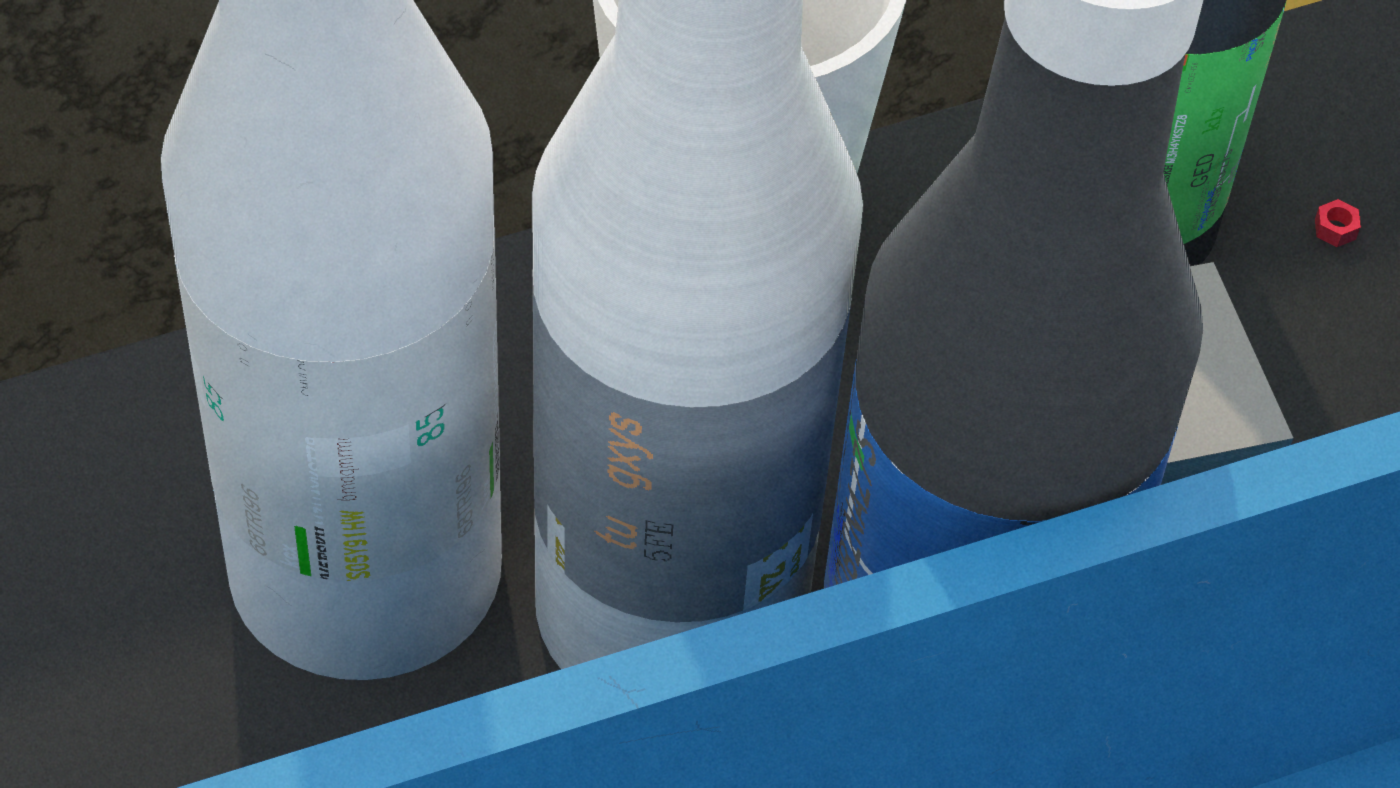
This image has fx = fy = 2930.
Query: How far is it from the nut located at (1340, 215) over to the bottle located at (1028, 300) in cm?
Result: About 25.0cm
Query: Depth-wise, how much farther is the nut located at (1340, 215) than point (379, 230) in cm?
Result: About 20.0cm
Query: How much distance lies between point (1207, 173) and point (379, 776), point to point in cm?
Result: About 27.7cm
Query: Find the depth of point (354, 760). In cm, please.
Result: About 48.3cm
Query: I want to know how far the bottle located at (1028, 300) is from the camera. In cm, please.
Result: About 48.7cm
